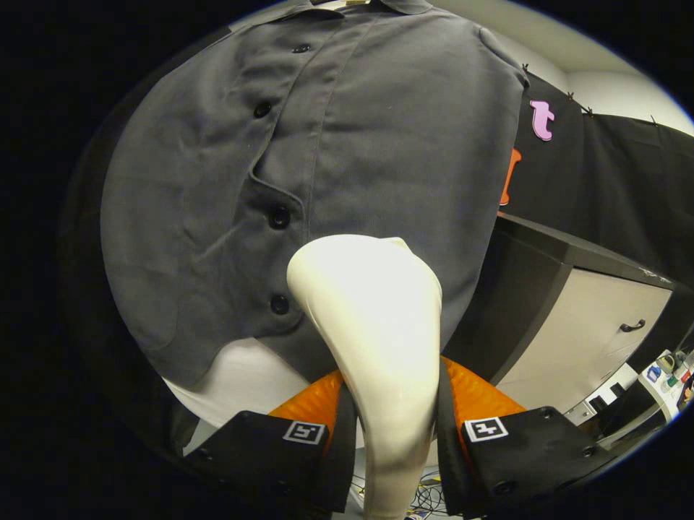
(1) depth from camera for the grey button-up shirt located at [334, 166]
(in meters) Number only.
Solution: 0.172
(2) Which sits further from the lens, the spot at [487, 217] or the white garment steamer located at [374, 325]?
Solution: spot at [487, 217]
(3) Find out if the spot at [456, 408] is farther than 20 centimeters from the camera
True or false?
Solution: False
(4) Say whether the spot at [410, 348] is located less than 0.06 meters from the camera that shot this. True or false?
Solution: False
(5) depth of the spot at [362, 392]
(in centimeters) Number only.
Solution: 9.5
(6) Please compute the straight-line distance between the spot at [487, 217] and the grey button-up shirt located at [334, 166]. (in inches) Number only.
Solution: 5.2
